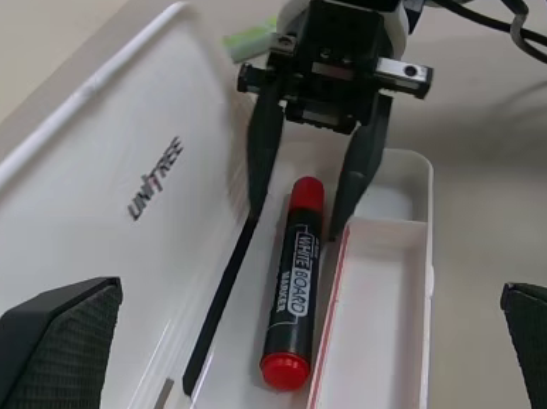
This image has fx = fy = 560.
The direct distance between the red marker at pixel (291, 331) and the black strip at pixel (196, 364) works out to 4.0 cm.
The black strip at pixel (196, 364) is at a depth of 22.2 cm.
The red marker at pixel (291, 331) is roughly 1.7 cm across.
